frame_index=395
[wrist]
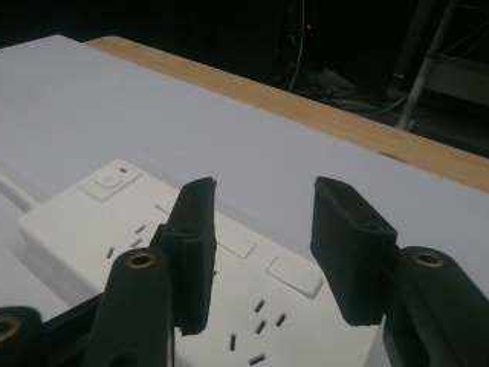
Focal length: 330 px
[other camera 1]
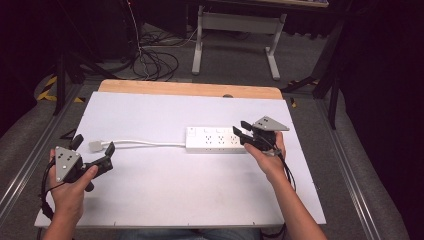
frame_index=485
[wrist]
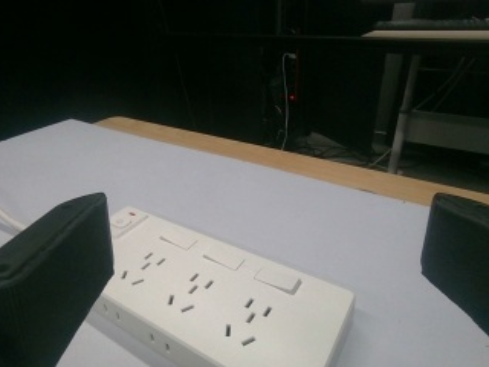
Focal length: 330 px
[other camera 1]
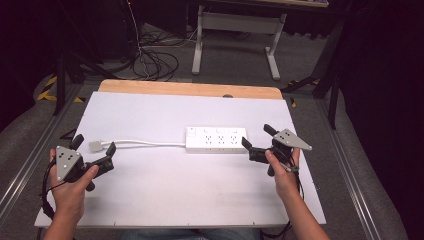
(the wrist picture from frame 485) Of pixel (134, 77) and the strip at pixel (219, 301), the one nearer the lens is the strip at pixel (219, 301).
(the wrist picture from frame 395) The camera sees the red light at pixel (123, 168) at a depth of 245 mm.
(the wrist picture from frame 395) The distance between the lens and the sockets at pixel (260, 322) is 166 mm.
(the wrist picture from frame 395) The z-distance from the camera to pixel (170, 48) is 1428 mm.
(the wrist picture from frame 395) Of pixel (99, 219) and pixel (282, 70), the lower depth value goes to pixel (99, 219).
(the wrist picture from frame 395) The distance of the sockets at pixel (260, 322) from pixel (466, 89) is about 1613 mm.
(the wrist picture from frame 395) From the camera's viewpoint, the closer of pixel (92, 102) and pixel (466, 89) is pixel (92, 102).
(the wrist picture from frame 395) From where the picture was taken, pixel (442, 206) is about 277 mm away.
